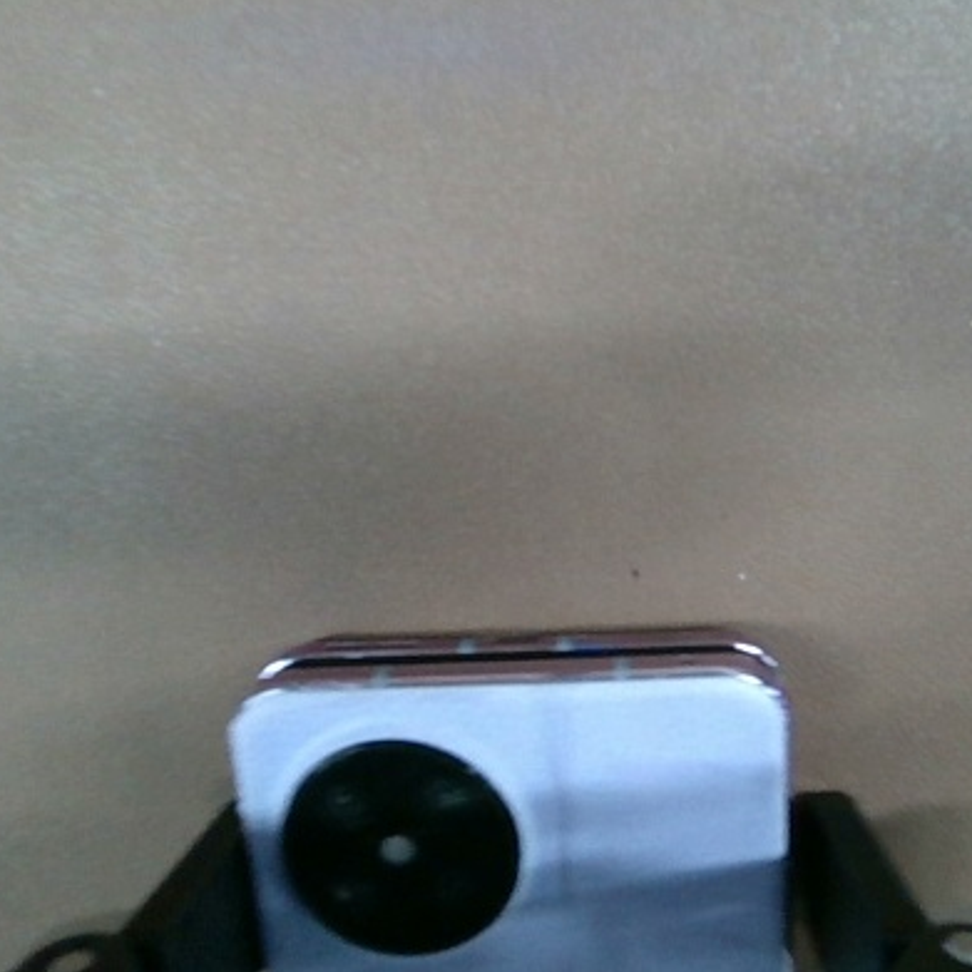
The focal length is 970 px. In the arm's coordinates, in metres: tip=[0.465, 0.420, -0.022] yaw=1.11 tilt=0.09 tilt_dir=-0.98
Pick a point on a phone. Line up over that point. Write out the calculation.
Phone: pixel (518, 836)
Going straight down, the gripper lands at: (544, 816)
Offset right in the image ~ 0.001 m
Offset up in the image ~ 0.020 m (measured parallel to the ground, though from here the point appears below the landing spot)
Image right, in the arm's axes = (cos(yaw), sin(yaw)) = (cos(1.11), sin(1.11)) = (0.445, 0.896)
Image up, in the arm's axes = (-sin(yaw), cos(yaw)) = (-0.896, 0.445)
Move = offset right * image right + offset up * image up = 0.001 * (0.445, 0.896) + 0.020 * (-0.896, 0.445) = (-0.017, 0.010) m
Target = tip + move = (0.465, 0.420) + (-0.017, 0.010) = (0.448, 0.430) m
Length of the move = sqrt((-0.017)**2 + 0.010**2) = 0.01972 m
Lined up to begin with (within 0.02 m)? 0.01972 < 0.02, so yes
